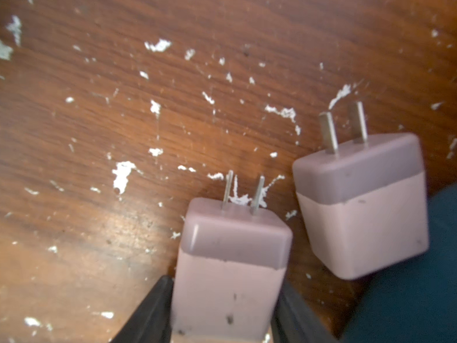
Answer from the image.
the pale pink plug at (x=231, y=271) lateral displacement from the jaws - right 0.006 meters
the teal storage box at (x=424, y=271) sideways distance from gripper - right 0.082 meters
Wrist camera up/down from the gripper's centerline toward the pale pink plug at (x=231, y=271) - up
